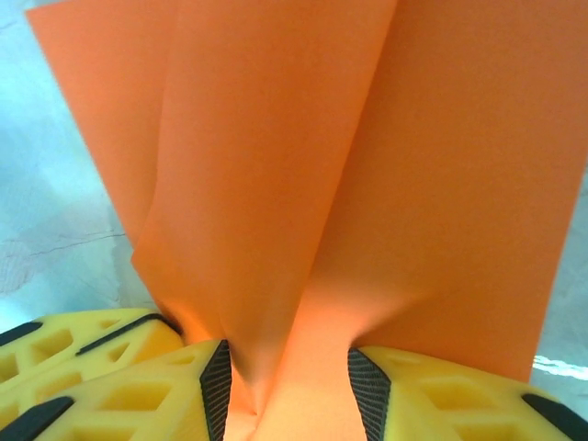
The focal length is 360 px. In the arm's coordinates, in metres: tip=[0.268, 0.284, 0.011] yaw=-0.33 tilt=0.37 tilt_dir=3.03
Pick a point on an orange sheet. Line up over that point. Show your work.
Orange sheet: at (335, 175)
Going straight down, the gripper lands at: (295, 357)
Error right in the picture ≈ 0.008 m
Error up in the picture ≈ 0.051 m
Picture right, in the arm's axes = (cos(yaw), sin(yaw)) = (cos(-0.33), sin(-0.33)) = (0.946, -0.324)
Picture up, in the arm's axes = (-sin(yaw), cos(yaw)) = (0.324, 0.946)
Move = error right · picture right + error up · picture up = 0.008 · (0.946, -0.324) + 0.051 · (0.324, 0.946) = (0.024, 0.046) m
Goal = tip + move = (0.268, 0.284) + (0.024, 0.046) = (0.292, 0.330) m
Distance to move = √(0.024² + 0.046²) = 0.052 m
Lined up to begin with (within 0.02 m)? 0.052 ≥ 0.02, so no
